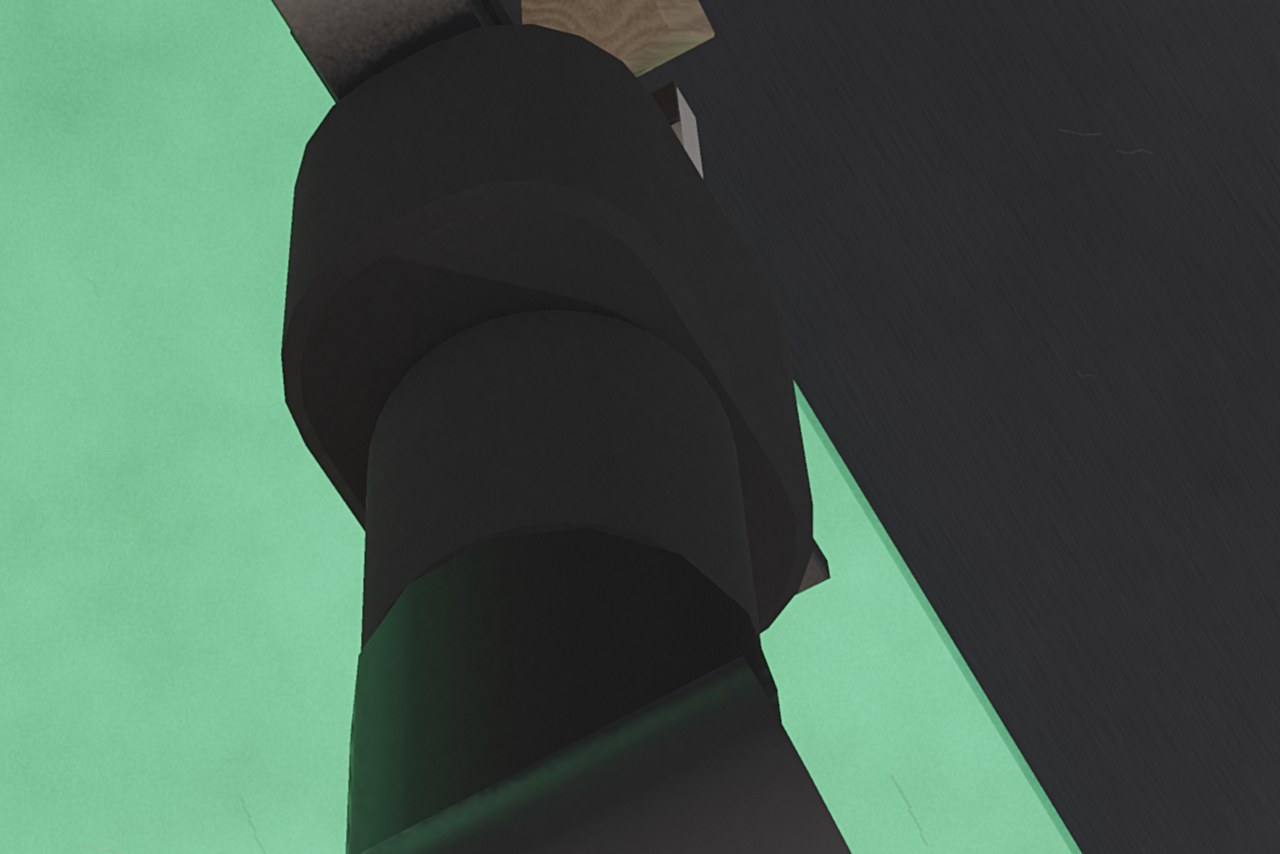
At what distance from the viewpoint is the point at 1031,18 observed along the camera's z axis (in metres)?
1.71

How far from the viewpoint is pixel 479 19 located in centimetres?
52.6

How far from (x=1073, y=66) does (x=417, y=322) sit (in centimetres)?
125.0

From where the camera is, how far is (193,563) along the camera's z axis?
2.838ft

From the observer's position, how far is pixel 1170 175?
1.71 metres

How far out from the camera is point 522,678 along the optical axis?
411 millimetres

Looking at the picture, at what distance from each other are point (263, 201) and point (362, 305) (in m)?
0.39

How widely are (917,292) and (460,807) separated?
1.33 metres

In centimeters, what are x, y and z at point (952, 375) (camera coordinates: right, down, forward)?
(13.4, -2.2, 170.3)

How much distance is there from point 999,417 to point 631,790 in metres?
1.34

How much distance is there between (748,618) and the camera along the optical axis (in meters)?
0.44

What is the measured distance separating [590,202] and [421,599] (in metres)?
0.07

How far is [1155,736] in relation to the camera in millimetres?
1693

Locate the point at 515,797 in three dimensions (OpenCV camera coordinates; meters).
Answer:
(-0.012, 0.036, 0.380)

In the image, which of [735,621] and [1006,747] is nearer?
[735,621]

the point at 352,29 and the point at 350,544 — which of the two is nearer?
the point at 352,29

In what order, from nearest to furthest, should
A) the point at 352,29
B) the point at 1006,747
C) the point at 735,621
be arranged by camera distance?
the point at 735,621 < the point at 352,29 < the point at 1006,747

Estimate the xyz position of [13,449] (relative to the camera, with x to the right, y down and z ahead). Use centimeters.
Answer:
(-13.7, 0.5, 86.7)

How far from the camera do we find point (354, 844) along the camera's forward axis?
0.41 meters

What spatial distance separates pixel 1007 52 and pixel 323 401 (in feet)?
4.08

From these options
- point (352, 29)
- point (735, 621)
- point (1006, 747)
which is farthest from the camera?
point (1006, 747)

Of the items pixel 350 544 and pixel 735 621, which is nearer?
pixel 735 621

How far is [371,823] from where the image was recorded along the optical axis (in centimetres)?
40.8
